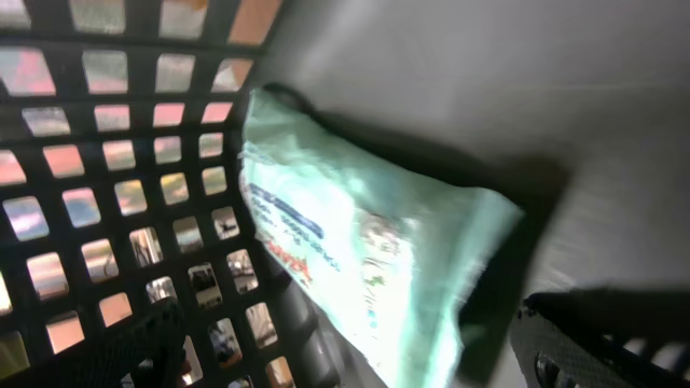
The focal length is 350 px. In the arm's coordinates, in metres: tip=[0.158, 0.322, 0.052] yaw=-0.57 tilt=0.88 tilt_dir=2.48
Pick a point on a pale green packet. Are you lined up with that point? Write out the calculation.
Pale green packet: at (384, 236)
Where the gripper would land if it went straight down: (371, 302)
Error right in the image ≈ 0.002 m
Error up in the image ≈ 0.023 m
Image right, in the arm's axes = (cos(yaw), sin(yaw)) = (cos(-0.57), sin(-0.57)) = (0.842, -0.540)
Image up, in the arm's axes = (-sin(yaw), cos(yaw)) = (0.540, 0.842)
Move = error right × image right + error up × image up = 0.002 × (0.842, -0.540) + 0.023 × (0.540, 0.842) = (0.014, 0.018) m
Goal = tip + move = (0.158, 0.322) + (0.014, 0.018) = (0.172, 0.340) m
Distance to move = √(0.014² + 0.018²) = 0.023 m
Lined up (within 0.02 m)? 0.023 ≥ 0.02, so no
